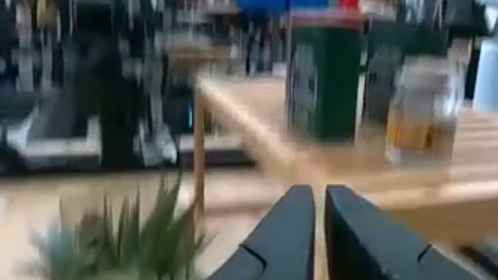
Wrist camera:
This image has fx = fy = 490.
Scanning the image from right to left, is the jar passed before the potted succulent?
yes
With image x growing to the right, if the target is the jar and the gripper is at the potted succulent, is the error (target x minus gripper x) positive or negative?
positive
